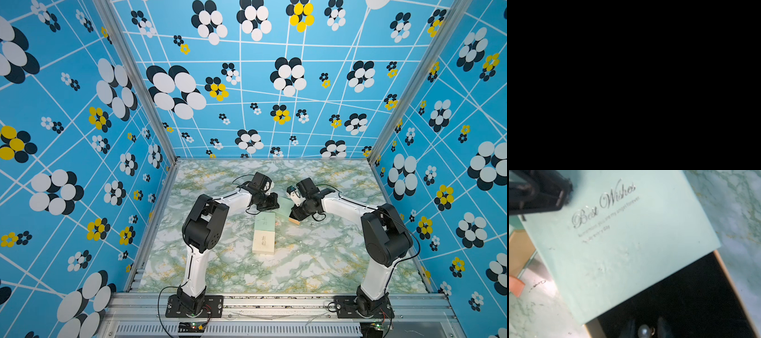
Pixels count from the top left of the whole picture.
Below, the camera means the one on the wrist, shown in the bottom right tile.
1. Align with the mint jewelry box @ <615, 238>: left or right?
Left.
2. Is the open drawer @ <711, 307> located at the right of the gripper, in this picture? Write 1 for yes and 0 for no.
1
